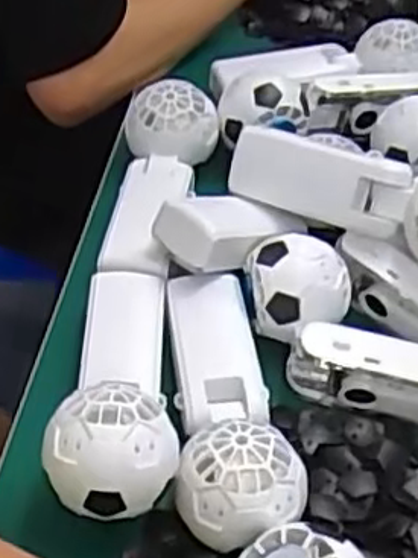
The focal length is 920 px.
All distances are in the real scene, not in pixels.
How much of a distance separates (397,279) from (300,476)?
15.4 centimetres

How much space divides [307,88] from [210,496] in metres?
0.338

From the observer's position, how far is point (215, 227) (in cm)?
52.4

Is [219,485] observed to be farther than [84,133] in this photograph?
No

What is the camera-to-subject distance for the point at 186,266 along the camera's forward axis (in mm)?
534

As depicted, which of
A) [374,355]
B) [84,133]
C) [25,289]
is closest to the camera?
[374,355]

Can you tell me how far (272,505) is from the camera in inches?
16.69

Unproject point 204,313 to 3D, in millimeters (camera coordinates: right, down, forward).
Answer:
(-3, 20, 529)

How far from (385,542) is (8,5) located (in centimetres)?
58.9

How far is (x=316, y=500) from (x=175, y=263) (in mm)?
164

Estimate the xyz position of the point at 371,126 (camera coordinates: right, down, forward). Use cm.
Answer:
(11.4, -10.7, 66.3)

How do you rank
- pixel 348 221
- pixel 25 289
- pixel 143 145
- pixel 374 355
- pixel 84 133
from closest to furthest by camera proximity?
pixel 374 355 < pixel 348 221 < pixel 143 145 < pixel 84 133 < pixel 25 289

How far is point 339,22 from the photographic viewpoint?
2.580ft

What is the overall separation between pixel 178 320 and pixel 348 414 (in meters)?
0.109

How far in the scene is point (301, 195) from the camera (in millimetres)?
565

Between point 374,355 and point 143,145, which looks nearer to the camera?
point 374,355

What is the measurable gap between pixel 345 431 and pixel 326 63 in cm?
31.2

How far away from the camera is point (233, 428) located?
1.448ft

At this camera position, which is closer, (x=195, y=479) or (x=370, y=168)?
(x=195, y=479)

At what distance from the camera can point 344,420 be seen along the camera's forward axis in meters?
0.512

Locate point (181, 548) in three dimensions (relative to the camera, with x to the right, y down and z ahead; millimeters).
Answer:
(-13, 131, 446)

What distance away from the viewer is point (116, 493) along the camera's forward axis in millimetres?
411

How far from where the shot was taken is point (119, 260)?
1.795 feet
